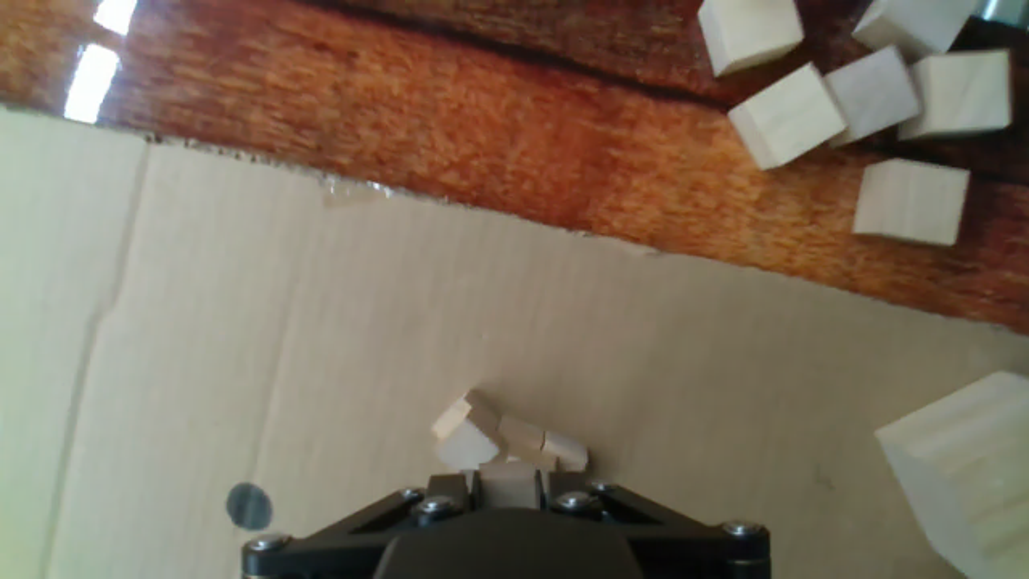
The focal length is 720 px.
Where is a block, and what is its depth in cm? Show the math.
Location: (788, 119)
Endpoints: (769, 87), (806, 151)
Span in the image = sqrt((806 - 769)^2 + (151 - 87)^2) = 74 px
Real span: about 3.0 cm
Distance from the camera = focal length * real span / span in the image = 720 * 3.0 / 74 = 29.2 cm
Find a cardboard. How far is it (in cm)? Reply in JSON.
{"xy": [306, 319], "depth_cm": 33.1}
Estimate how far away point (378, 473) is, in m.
0.331
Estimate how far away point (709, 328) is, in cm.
32.4
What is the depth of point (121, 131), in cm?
33.4
